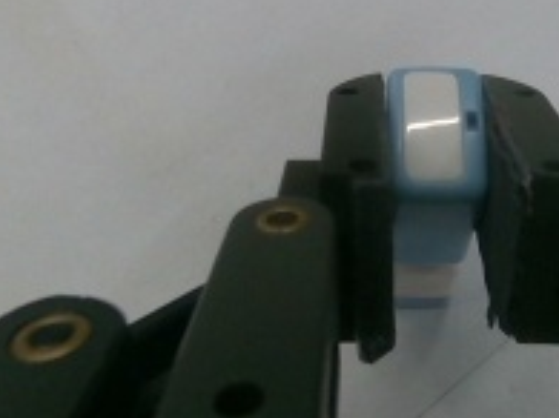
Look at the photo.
### Guess how far the bench at (64, 30) is from the lens. [centimetres] No need to be exact. Digits only.
20

### Point (4, 18) — depth? [centimetres] No need to be exact. Digits only.
20

### the camera and point (328, 38) less than 10 cm apart?
No

### Depth reading at point (399, 178)? [centimetres] No need to be exact. Digits only.
10

### Point (199, 233) — depth? [centimetres] No need to be exact. Digits only.
15

